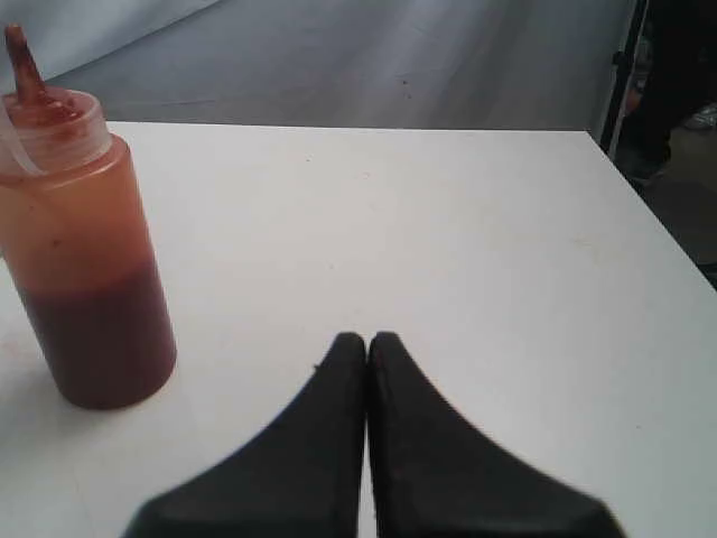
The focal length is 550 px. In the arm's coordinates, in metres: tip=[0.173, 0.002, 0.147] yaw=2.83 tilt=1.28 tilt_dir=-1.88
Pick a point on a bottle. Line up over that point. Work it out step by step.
Bottle: at (75, 246)
Going straight down, the gripper lands: below the image
Error right in the image: about -0.137 m
Error up in the image: about 0.141 m
Image right, in the arm's axes = (cos(yaw), sin(yaw)) = (cos(2.83), sin(2.83)) = (-0.952, 0.307)
Image up, in the arm's axes = (-sin(yaw), cos(yaw)) = (-0.307, -0.952)
Move = error right * image right + error up * image up = -0.137 * (-0.952, 0.307) + 0.141 * (-0.307, -0.952) = (0.087, -0.176) m
Target = tip + move = (0.173, 0.002) + (0.087, -0.176) = (0.260, -0.174) m
Length of the move = sqrt(0.087^2 + (-0.176)^2) = 0.196 m
Lined up before moving (within 0.02 m)? 0.196 >= 0.02, so no
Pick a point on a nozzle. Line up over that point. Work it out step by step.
Nozzle: at (28, 83)
Going straight down, the gripper lands: below the image
Error right in the image: about -0.149 m
Error up in the image: about 0.168 m
Image right, in the arm's axes = (cos(yaw), sin(yaw)) = (cos(2.83), sin(2.83)) = (-0.952, 0.307)
Image up, in the arm's axes = (-sin(yaw), cos(yaw)) = (-0.307, -0.952)
Move = error right * image right + error up * image up = -0.149 * (-0.952, 0.307) + 0.168 * (-0.307, -0.952) = (0.090, -0.206) m
Target = tip + move = (0.173, 0.002) + (0.090, -0.206) = (0.263, -0.204) m
Length of the move = sqrt(0.090^2 + (-0.206)^2) = 0.225 m
Lined up before moving (within 0.02 m)? 0.225 >= 0.02, so no
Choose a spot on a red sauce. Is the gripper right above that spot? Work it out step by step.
Red sauce: at (105, 339)
Going straight down, the gripper lands: below the image
Error right in the image: about -0.140 m
Error up in the image: about 0.143 m
Image right, in the arm's axes = (cos(yaw), sin(yaw)) = (cos(2.83), sin(2.83)) = (-0.952, 0.307)
Image up, in the arm's axes = (-sin(yaw), cos(yaw)) = (-0.307, -0.952)
Move = error right * image right + error up * image up = -0.140 * (-0.952, 0.307) + 0.143 * (-0.307, -0.952) = (0.089, -0.179) m
Target = tip + move = (0.173, 0.002) + (0.089, -0.179) = (0.262, -0.177) m
Length of the move = sqrt(0.089^2 + (-0.179)^2) = 0.200 m
Lined up (within 0.02 m)? 0.200 >= 0.02, so no
